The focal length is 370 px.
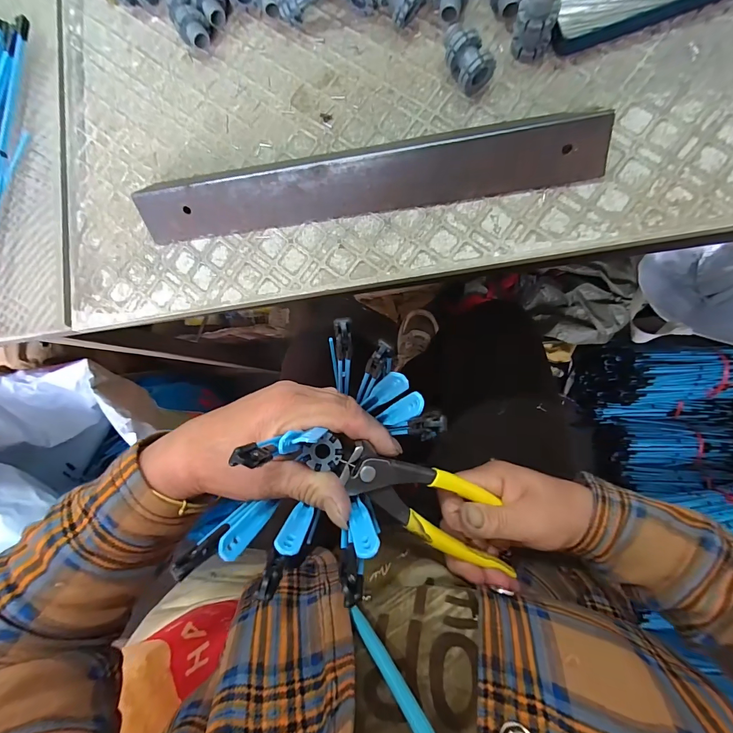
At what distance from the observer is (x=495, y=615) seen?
8.03 inches

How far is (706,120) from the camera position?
22.8 cm

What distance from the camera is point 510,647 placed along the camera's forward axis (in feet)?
0.612

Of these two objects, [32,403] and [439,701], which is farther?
[32,403]

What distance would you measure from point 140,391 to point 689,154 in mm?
806

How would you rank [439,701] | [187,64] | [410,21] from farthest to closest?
[187,64], [410,21], [439,701]

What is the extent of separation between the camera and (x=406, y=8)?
250 mm

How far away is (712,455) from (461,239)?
0.919m

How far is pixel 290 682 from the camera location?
0.603ft

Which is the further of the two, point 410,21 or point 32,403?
point 32,403

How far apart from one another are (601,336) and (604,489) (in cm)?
61.6

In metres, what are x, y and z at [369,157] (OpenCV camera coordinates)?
(0.002, -0.134, 0.238)

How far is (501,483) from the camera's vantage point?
25.5cm

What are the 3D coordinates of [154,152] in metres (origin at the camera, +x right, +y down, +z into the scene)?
(-0.169, -0.171, 0.297)

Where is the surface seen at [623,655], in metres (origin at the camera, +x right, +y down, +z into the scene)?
(0.133, 0.149, 0.188)

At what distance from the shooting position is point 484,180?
0.796 feet

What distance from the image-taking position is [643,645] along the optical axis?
0.207 meters

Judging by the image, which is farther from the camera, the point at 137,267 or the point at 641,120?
the point at 137,267

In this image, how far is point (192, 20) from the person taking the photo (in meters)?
0.277

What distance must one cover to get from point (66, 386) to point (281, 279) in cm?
67.2

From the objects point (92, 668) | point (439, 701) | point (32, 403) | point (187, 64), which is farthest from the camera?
point (32, 403)

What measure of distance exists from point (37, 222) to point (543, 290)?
859 mm

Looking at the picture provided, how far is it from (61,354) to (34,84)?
92.7 cm
